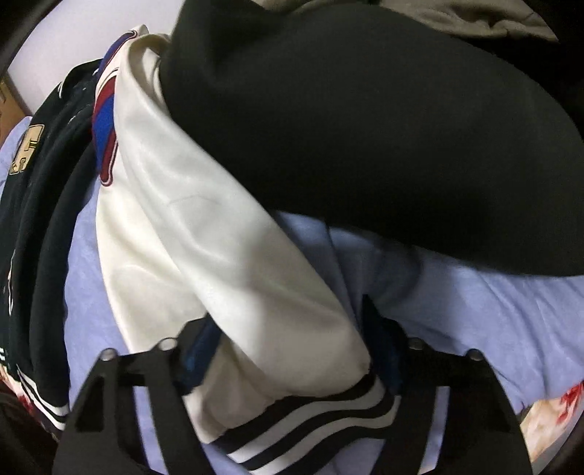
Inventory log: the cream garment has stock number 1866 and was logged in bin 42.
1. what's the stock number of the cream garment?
Stock number 1866
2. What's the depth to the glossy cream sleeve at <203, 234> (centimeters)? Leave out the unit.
7.5
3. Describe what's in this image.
A black gripper reaches toward a cream satiny sleeve with a striped cuff, with dark clothing around it on a bluish-purple cloth.
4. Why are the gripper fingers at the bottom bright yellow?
They aren't yellow, the gripper fingers are black.
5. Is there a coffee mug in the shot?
No, there's no coffee mug in view.
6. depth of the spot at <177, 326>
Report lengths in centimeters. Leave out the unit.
9.4
